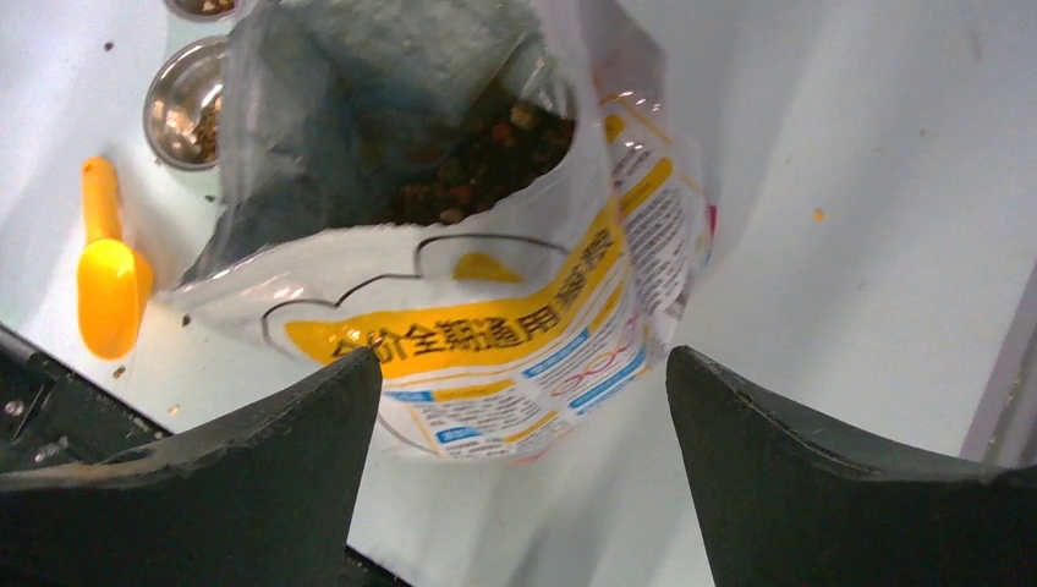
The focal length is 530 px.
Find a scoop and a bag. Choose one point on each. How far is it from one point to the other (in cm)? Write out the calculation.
Scoop: at (113, 274), depth ≈ 48.6 cm
Bag: at (512, 302), depth ≈ 18.0 cm
Offset in the image plane ≈ 38.0 cm
Depth offset = 48.6 − 18.0 = 30.6 cm
Total distance = √(offset in the image plane² + depth offset²) = √(38.0² + 30.6²) = 48.8 cm
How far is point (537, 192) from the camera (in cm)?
14.8
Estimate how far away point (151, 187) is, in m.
0.54
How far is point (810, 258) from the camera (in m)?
0.43
